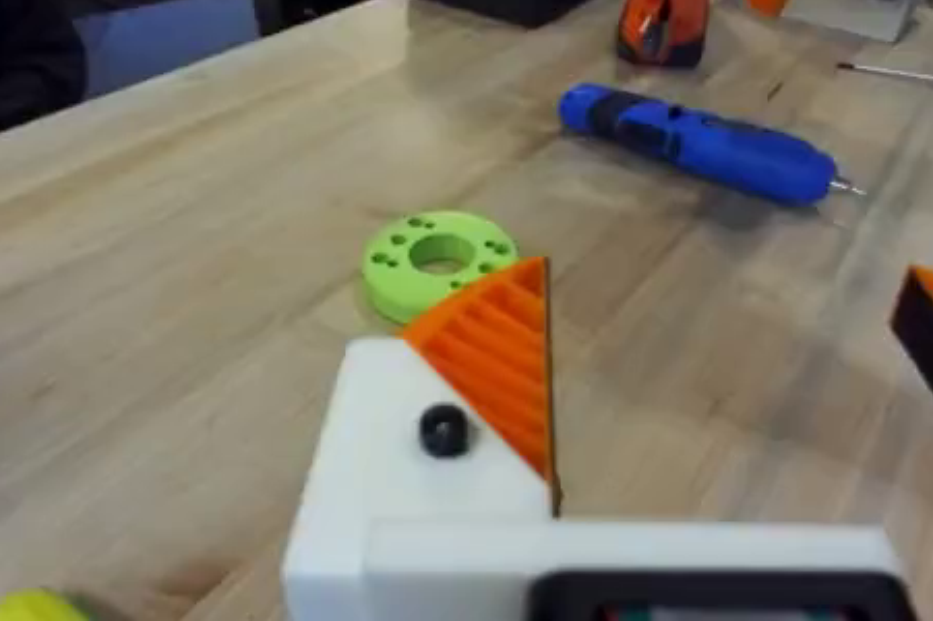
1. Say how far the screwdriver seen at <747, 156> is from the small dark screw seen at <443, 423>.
41.8 centimetres.
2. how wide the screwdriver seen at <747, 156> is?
4.1 centimetres.
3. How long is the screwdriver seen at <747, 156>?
23.1 centimetres.
